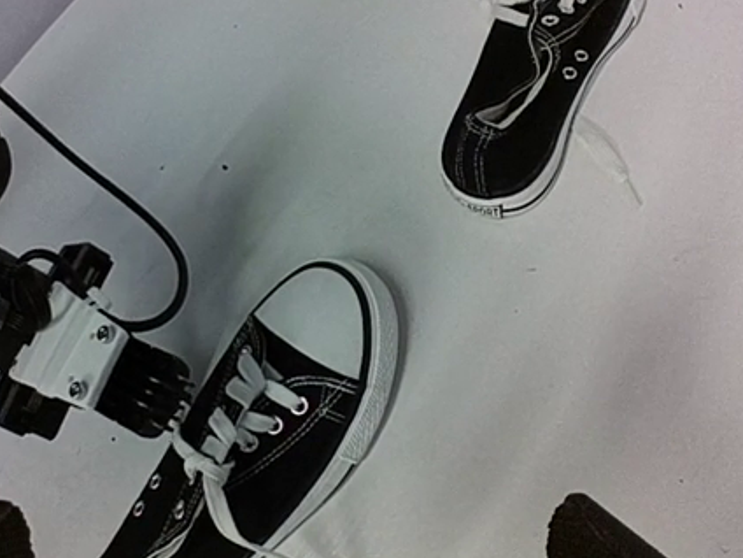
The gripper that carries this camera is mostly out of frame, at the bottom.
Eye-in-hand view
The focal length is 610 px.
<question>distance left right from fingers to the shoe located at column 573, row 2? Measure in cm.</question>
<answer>Right by 17.3cm</answer>
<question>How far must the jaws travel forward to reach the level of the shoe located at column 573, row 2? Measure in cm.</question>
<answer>About 29.4cm</answer>
